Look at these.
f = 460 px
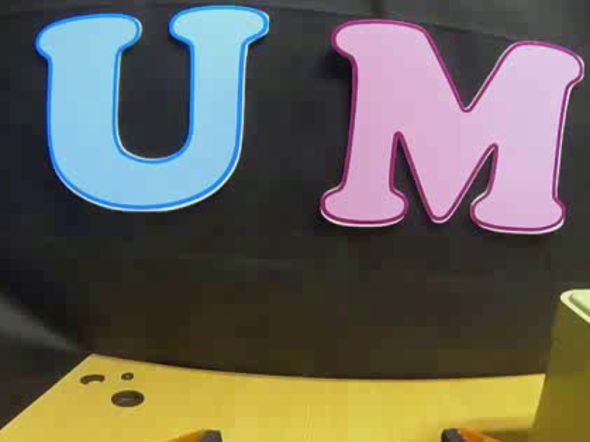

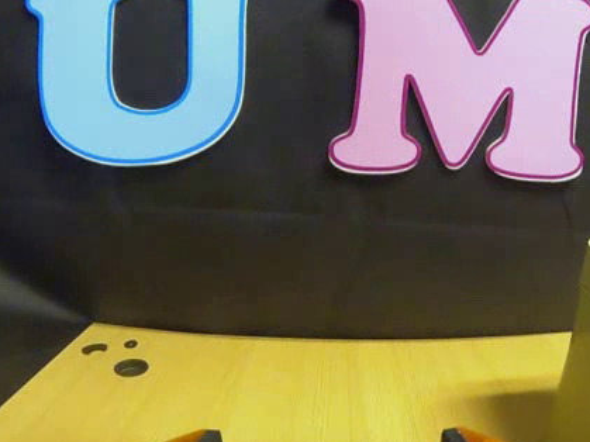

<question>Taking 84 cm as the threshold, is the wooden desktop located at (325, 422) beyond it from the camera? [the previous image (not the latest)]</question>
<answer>Nope.</answer>
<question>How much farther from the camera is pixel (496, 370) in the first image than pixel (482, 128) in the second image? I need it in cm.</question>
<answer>8.9</answer>
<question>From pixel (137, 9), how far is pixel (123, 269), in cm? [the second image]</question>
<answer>41.8</answer>
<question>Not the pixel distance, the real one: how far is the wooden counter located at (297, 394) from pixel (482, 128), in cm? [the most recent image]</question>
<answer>45.5</answer>
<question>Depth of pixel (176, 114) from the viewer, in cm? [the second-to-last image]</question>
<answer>58.3</answer>
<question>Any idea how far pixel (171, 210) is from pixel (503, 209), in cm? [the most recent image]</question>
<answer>44.6</answer>
